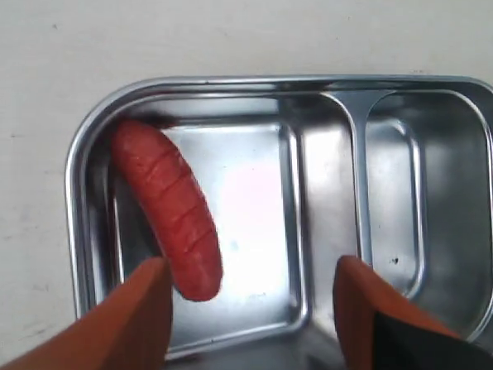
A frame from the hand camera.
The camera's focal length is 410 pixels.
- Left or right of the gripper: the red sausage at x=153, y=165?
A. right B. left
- B
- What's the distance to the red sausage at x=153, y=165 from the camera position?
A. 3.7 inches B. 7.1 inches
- B
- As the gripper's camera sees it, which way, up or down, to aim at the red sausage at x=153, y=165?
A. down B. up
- B
